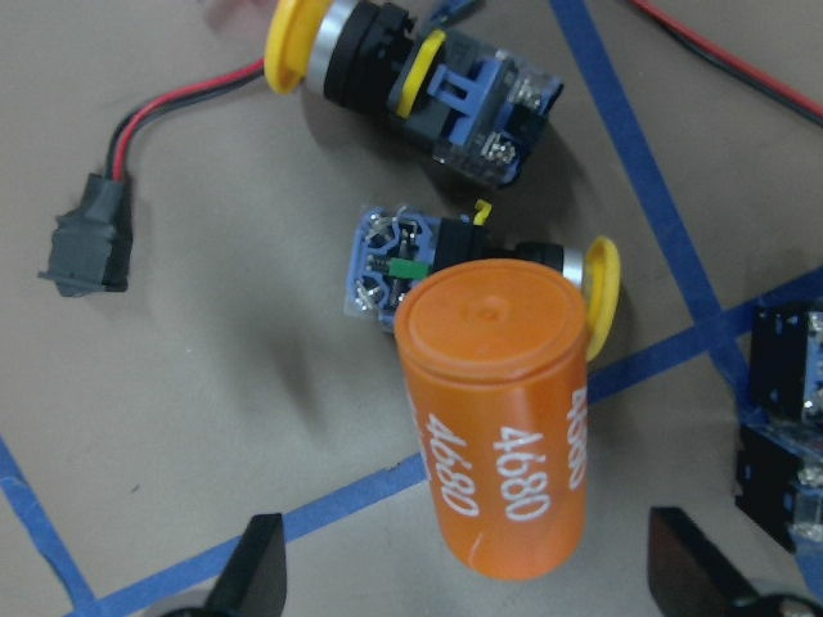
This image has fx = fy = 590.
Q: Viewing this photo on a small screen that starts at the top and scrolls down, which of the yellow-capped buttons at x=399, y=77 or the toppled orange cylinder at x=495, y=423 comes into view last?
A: The toppled orange cylinder.
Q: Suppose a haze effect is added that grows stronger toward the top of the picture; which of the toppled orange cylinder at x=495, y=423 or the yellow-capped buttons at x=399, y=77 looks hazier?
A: The yellow-capped buttons.
